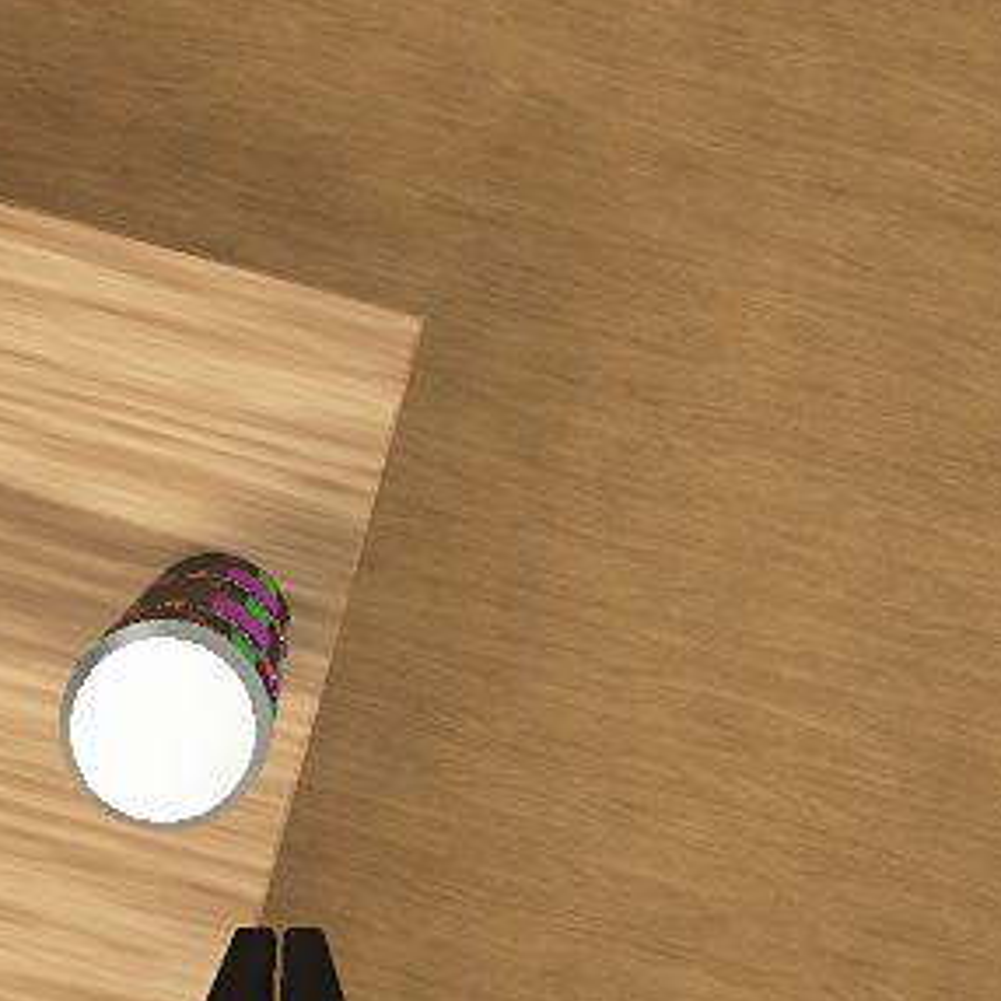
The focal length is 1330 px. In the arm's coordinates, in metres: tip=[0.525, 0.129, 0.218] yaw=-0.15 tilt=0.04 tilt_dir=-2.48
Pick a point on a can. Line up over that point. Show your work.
Can: pixel (180, 694)
Where the gripper would land: (319, 589)
Offset right in the image ≈ -0.032 m
Offset up in the image ≈ -0.005 m
Image right, in the arm's axes = (cos(yaw), sin(yaw)) = (cos(-0.15), sin(-0.15)) = (0.989, -0.149)
Image up, in the arm's axes = (-sin(yaw), cos(yaw)) = (0.149, 0.989)
Move = offset right · image right + offset up · image up = -0.032 · (0.989, -0.149) + (-0.005) · (0.149, 0.989) = (-0.032, 0.000) m
Goal = tip + move = (0.525, 0.129) + (-0.032, 0.000) = (0.493, 0.129) m
Length of the move = √((-0.032)² + 0.000²) = 0.032 m
Already lined up (within 0.02 m)? 0.032 ≥ 0.02, so no
